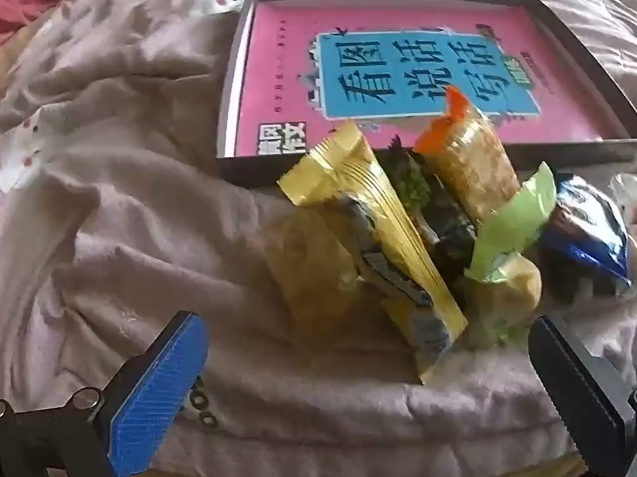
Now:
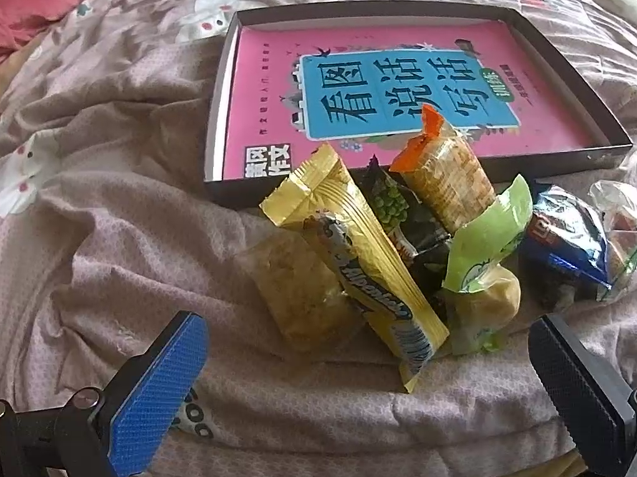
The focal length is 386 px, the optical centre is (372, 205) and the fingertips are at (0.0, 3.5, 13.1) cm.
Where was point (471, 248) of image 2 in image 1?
[498, 235]
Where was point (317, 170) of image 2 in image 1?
[340, 148]
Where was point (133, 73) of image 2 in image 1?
[144, 47]
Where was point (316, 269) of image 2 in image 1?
[332, 253]
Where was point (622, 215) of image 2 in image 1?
out of view
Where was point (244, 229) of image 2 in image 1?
[257, 209]
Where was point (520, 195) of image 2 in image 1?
[545, 183]
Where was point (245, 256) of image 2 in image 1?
[257, 237]
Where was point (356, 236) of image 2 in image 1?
[379, 218]
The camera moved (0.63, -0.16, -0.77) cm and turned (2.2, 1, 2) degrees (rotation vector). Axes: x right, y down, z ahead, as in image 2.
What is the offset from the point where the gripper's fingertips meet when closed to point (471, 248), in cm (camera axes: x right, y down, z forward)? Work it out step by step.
In image 1: (498, 235)
Lens distortion: too large to triangulate
Depth ≈ 14.6 cm
Right of the camera ≈ 3.9 cm
Down from the camera ≈ 1.7 cm
Offset = (right, down, depth) − fingertips = (3.9, 1.7, 14.6) − (0.0, 3.5, 13.1) = (3.9, -1.8, 1.5) cm
Would closing now pinch that exact spot? no
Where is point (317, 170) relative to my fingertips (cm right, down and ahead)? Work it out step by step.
In image 1: (340, 148)
Lens distortion: small
With the camera's turn undone = (340, 148) rotated by (-2.2, -1, -2) degrees = (332, 164)
Shift in x = 332 − 317 = 15 px
Pixels from centre = 332 − 372 = -40 px
Depth = (focal length × move right − pixels from centre × move ahead) ÷ shift = (386 × 0.63 − (-40) × (-0.77)) ÷ 15 = (243.18 − 30.8) ÷ 15 = 212.38 ÷ 15 = 14.2 cm
Right of the camera = (x − centre x) × depth ÷ focal length = (317 − 372) × 14.2 ÷ 386 = -2.0 cm
Down from the camera = (y − centre y) × depth ÷ focal length = (170 − 205) × 14.2 ÷ 386 = -1.3 cm
Offset = (right, down, depth) − fingertips = (-2.0, -1.3, 14.2) − (0.0, 3.5, 13.1) = (-2.0, -4.8, 1.1) cm
Would closing now pinch that exact spot? no
